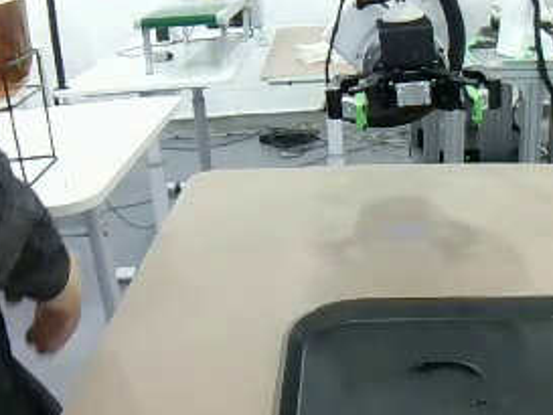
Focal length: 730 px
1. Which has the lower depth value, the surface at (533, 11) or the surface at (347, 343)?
The surface at (347, 343).
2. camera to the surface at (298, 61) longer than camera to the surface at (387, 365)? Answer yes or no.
Yes.
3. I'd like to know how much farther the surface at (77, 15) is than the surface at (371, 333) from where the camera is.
About 294.4 cm.
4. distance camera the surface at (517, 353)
About 51.0 cm.
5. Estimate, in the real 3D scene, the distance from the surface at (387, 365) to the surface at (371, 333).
About 4.7 cm.
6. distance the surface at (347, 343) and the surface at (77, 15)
About 331.3 cm.
